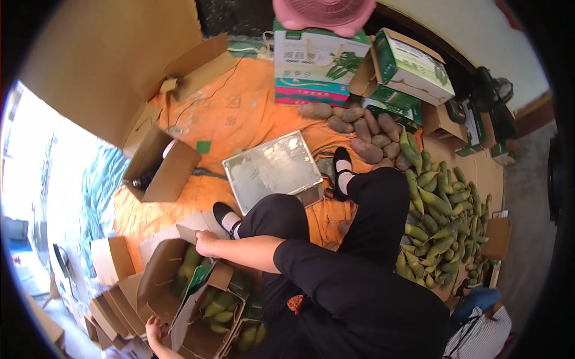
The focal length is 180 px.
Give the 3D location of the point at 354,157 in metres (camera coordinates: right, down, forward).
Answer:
(0.342, -0.099, 0.830)

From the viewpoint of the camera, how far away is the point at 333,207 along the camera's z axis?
2.554 feet

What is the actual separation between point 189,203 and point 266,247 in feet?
1.979

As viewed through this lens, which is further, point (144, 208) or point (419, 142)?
point (419, 142)

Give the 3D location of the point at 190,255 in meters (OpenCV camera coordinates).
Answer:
(-0.339, 0.284, 0.571)

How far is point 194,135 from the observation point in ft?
2.687

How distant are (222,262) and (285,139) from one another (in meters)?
0.518

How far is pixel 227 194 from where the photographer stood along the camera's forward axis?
75.6 centimetres

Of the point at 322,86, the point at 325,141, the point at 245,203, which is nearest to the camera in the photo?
the point at 245,203

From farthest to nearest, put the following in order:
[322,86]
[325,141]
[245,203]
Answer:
[325,141] > [322,86] > [245,203]

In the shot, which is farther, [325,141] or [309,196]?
[325,141]

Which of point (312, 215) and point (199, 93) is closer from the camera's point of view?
point (312, 215)

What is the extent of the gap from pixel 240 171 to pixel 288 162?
0.616 ft

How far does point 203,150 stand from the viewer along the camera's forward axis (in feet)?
2.605

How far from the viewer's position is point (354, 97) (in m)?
0.844

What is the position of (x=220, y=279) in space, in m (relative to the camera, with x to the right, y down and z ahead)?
(-0.199, 0.322, 0.500)

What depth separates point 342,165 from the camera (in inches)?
29.46

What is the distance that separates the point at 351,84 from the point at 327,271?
818 mm

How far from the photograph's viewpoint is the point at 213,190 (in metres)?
0.758

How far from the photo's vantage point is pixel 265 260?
0.296 meters

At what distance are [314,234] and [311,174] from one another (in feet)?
0.884

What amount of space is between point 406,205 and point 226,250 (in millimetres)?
424

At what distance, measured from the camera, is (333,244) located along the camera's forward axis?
2.498ft
